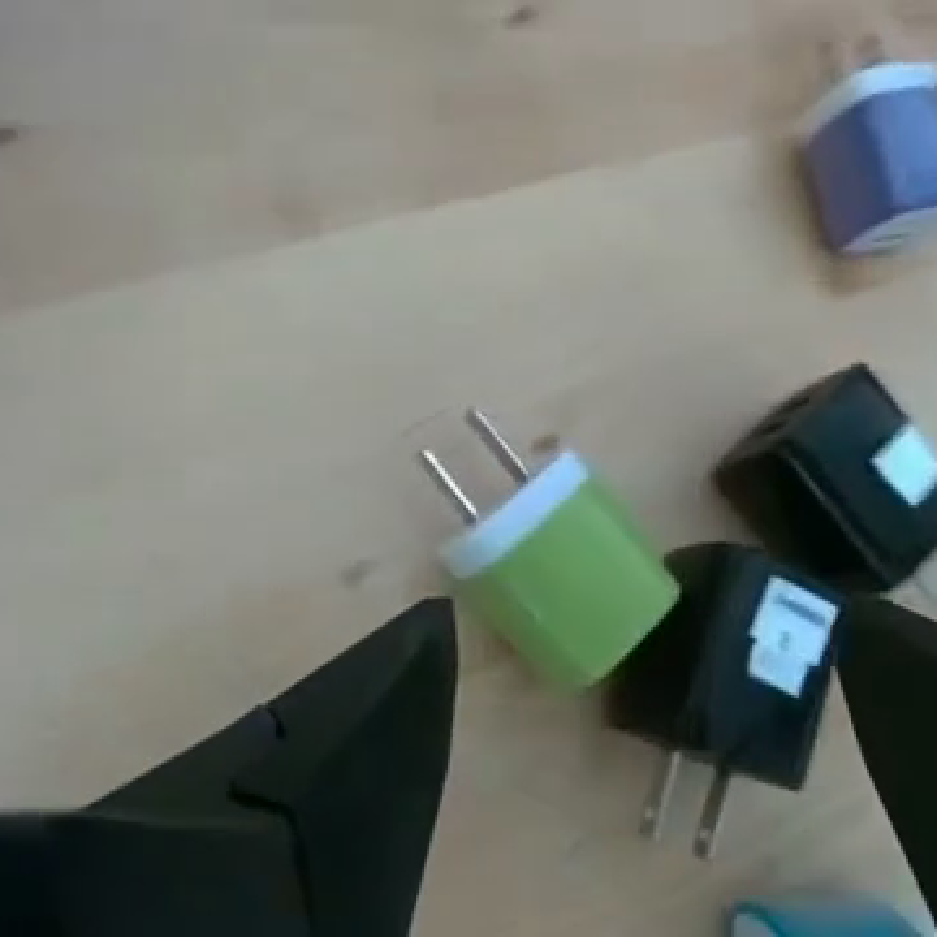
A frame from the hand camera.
Compared with the jaws, the black charger plug seen at x=724, y=678 is off to the right.
Aiming the end effector at the black charger plug seen at x=724, y=678 requires, in the camera image, a move down.
To be level with the black charger plug seen at x=724, y=678, the gripper must still advance 3.2 cm.
